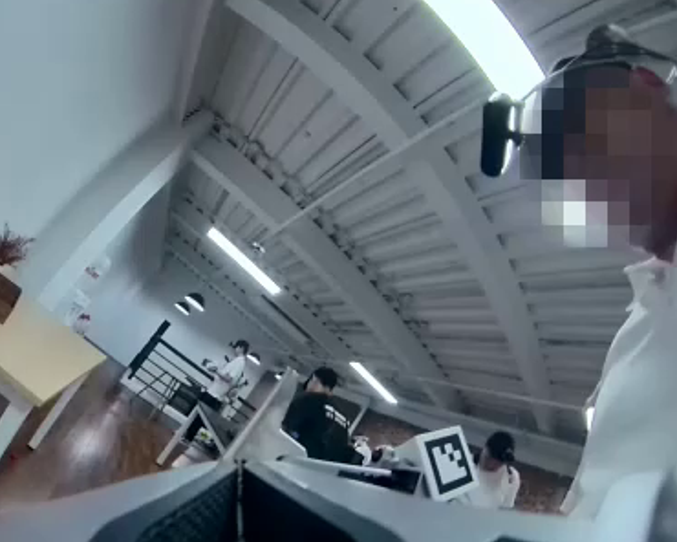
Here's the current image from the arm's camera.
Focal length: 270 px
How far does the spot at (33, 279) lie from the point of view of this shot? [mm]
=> Roughly 1042 millimeters from the viewpoint.
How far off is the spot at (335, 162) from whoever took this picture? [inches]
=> Roughly 81.7 inches from the viewpoint.
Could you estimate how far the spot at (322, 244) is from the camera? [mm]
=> Around 2512 millimeters.
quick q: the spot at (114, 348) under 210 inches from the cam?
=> yes
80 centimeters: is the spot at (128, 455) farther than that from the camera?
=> yes
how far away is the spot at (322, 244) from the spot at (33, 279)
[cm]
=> Somewhere around 226.2 centimeters.
